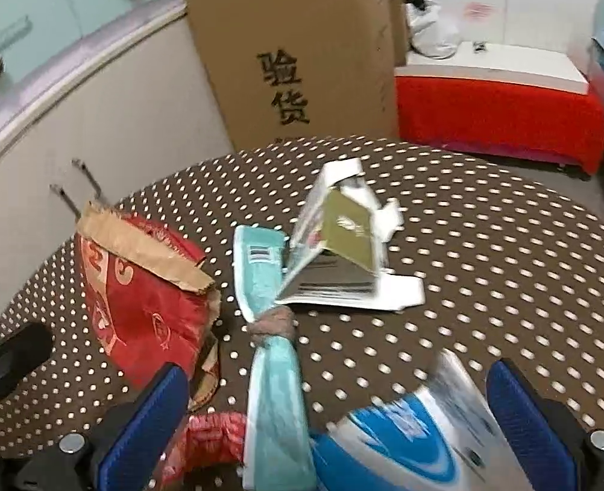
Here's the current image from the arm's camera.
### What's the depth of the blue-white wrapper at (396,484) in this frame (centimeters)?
About 10.7 cm.

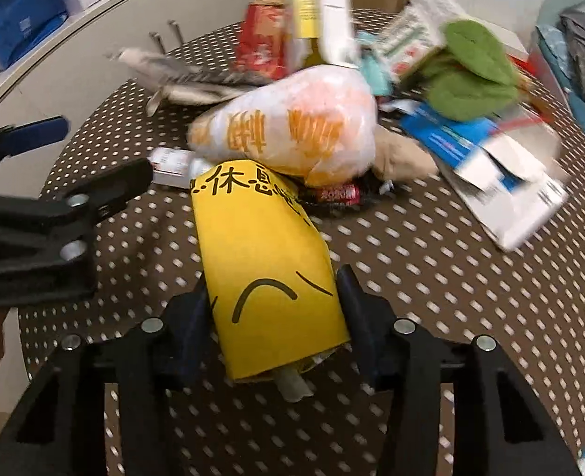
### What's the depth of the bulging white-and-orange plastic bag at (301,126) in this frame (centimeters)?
About 12.1 cm.

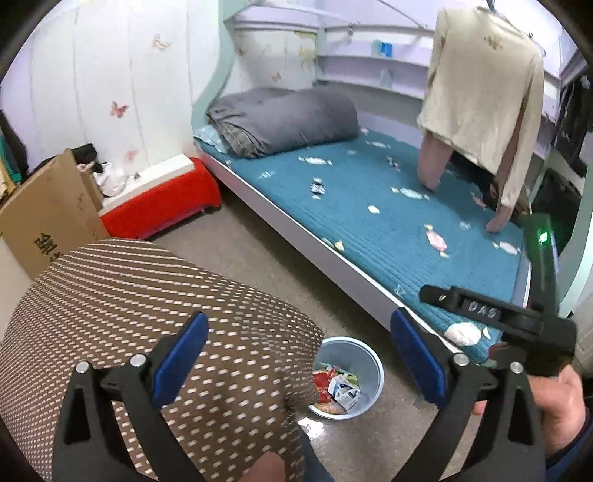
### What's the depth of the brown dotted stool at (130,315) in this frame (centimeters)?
About 19.5 cm.

